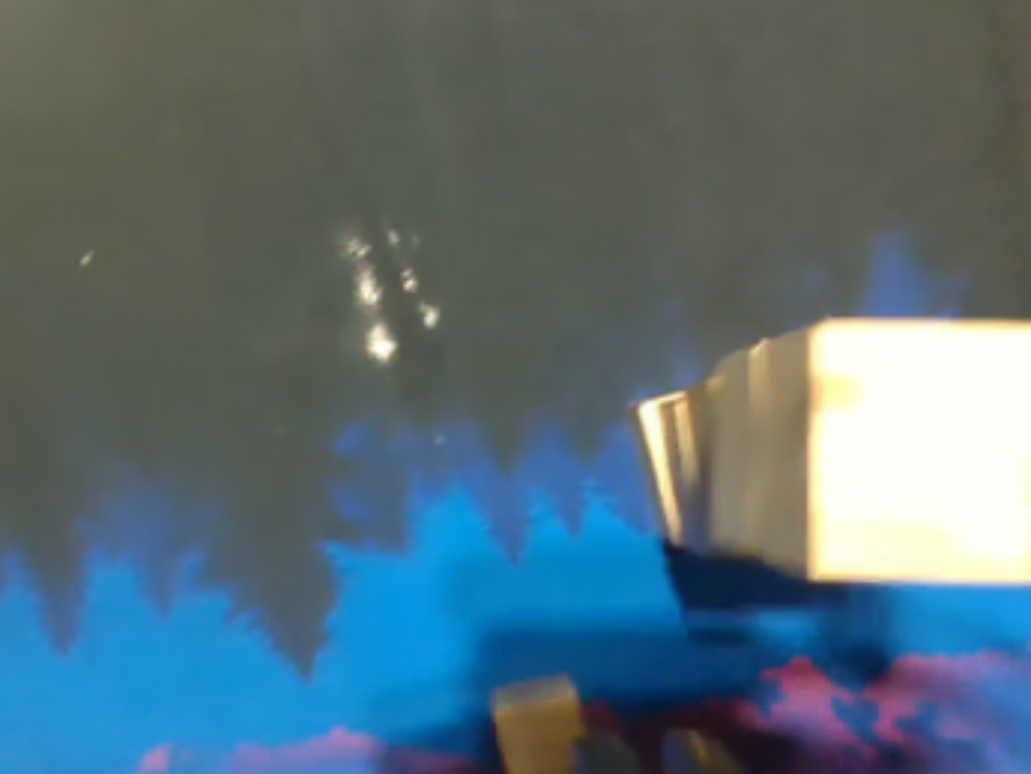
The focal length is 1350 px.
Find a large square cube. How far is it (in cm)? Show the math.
Location: (901, 428)
Edge pixels: (897, 582), (901, 322)
Size in pixels = sqrt((901 - 897)**2 + (582 - 322)**2) = 260 px
Physical size ~ 5.0 cm
Distance = focal length * physical size / size in pixels = 1350 * 5.0 / 260 = 26.0 cm
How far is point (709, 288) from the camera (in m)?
0.497
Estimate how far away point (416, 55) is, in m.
0.496
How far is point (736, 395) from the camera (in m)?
0.327
